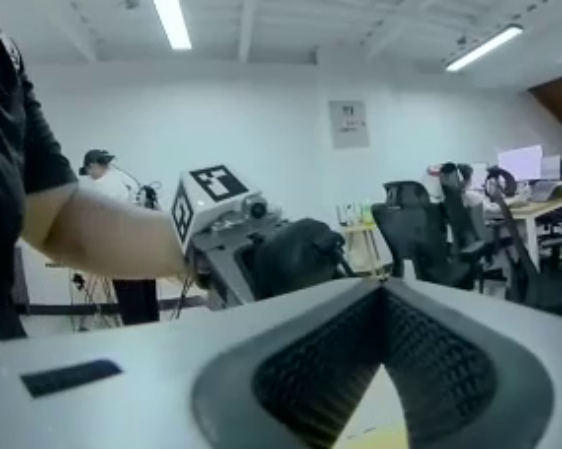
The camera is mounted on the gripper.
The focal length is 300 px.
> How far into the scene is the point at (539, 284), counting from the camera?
1054mm
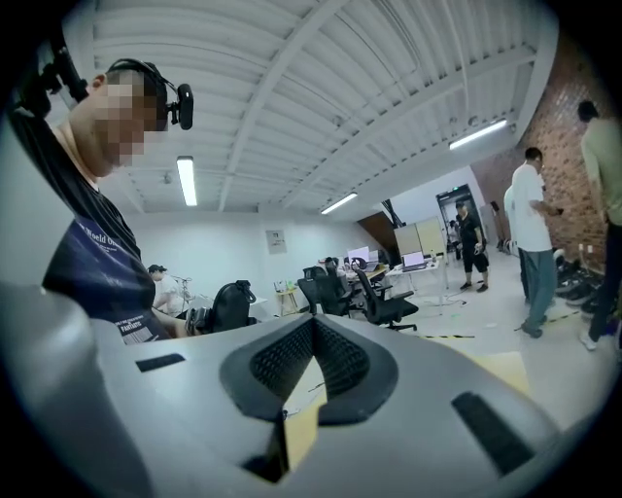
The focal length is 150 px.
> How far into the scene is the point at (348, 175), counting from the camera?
3016mm
